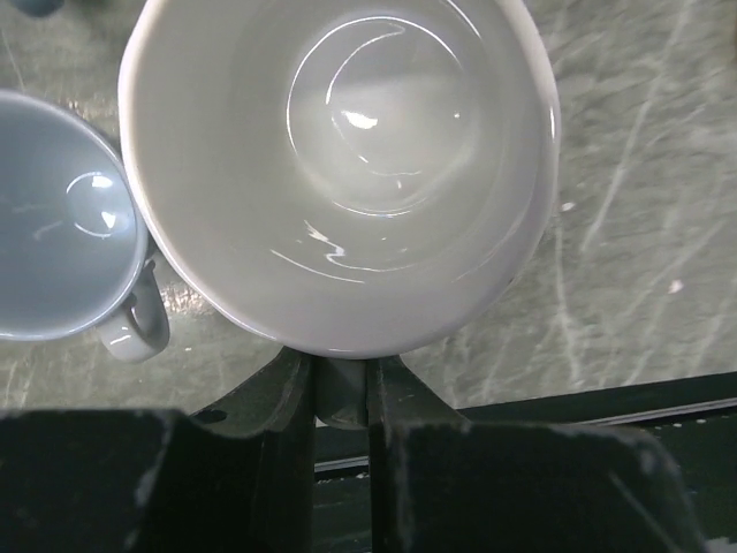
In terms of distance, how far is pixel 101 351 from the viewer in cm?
26.1

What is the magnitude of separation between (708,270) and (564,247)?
0.12 metres

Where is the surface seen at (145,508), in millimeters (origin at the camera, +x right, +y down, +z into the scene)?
(-17, 17, 34)

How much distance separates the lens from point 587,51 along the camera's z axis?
0.875 ft

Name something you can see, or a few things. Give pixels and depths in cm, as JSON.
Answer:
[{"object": "mug", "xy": [346, 173], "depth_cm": 15.2}]

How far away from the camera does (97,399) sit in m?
0.27

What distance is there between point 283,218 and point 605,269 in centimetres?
25.1

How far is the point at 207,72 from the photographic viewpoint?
0.11 m

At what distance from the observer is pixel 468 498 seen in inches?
1.20

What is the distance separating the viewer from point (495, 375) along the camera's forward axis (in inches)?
12.10

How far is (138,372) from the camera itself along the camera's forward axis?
268 millimetres

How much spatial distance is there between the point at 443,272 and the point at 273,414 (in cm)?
6.4

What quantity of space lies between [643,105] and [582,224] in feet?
0.27

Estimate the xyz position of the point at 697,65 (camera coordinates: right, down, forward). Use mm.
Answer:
(207, -134, 280)

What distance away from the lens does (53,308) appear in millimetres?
171

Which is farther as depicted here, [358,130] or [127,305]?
[127,305]

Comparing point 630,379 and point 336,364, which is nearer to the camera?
point 336,364

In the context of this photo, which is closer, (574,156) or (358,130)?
(358,130)
